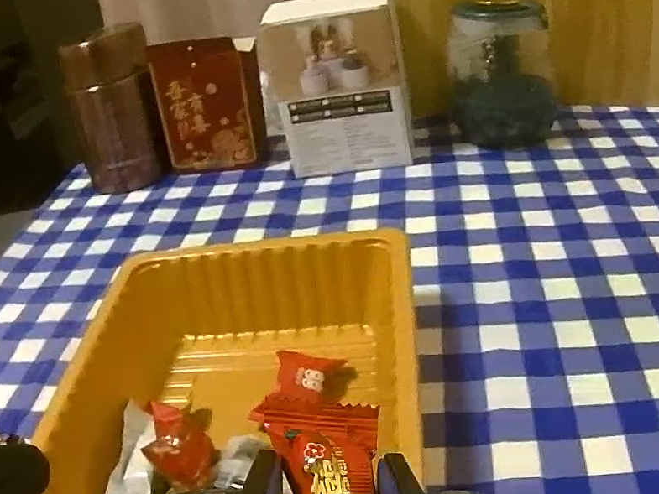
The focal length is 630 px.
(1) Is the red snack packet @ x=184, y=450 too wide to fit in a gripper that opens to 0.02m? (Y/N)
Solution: Y
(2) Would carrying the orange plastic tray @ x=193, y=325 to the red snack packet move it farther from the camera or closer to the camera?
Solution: Closer
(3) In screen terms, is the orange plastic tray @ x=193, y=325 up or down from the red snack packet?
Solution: Up
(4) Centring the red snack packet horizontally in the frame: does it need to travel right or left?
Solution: Right
